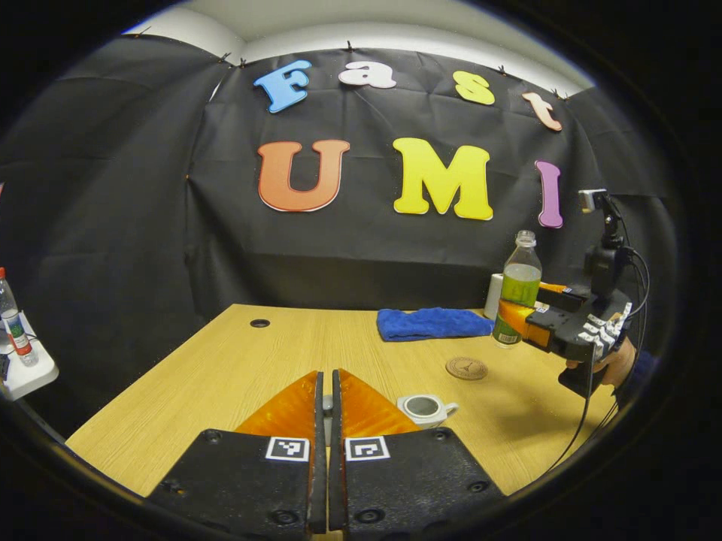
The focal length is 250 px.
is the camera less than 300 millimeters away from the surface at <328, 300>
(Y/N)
N
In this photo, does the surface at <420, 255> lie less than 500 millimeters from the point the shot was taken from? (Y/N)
N
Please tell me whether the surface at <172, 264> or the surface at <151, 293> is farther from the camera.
surface at <172, 264>
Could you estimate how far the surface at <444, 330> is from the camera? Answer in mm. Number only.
551
